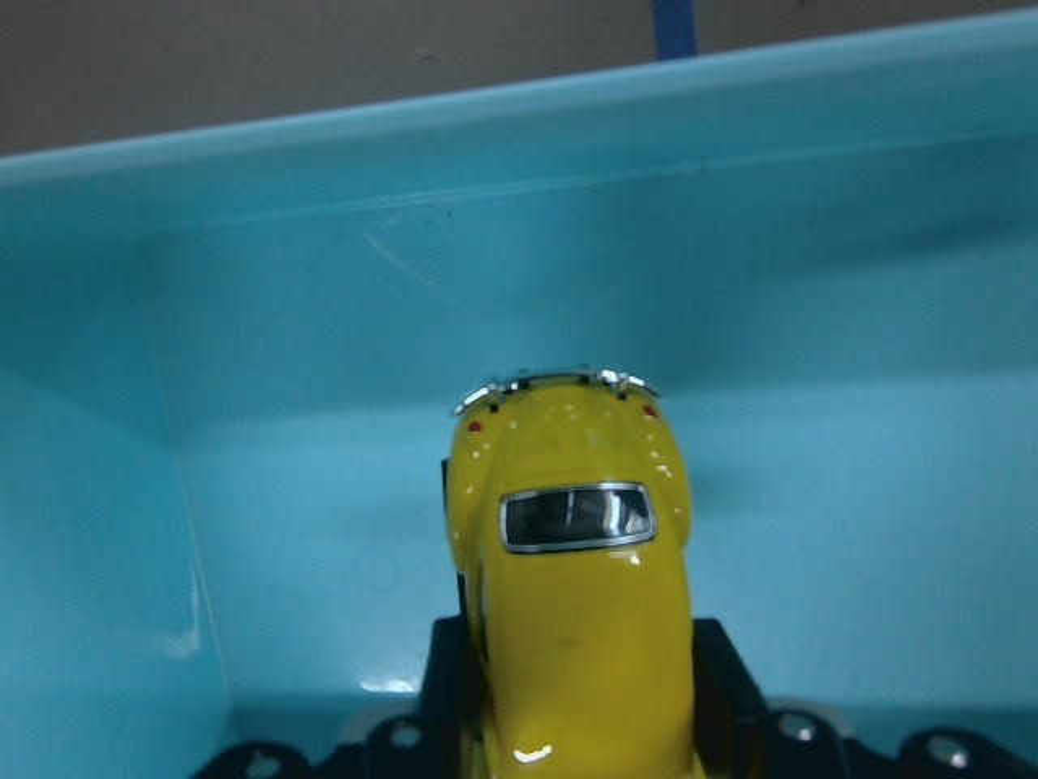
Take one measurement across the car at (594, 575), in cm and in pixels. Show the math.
Actual size: about 4.2 cm
Endpoints: (459, 580), (685, 572)
Apparent size = sqrt((685 - 459)^2 + (580 - 572)^2) = 226 px
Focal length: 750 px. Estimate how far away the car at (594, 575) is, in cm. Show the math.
Distance = focal length * actual size / apparent size = 750 * 4.2 / 226 = 13.9 cm
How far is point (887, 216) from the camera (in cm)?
18.1
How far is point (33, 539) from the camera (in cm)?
18.9
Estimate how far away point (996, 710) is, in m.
0.205
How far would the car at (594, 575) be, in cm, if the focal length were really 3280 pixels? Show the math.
Distance = focal length * actual size / apparent size = 3280 * 4.2 / 226 = 61.0 cm
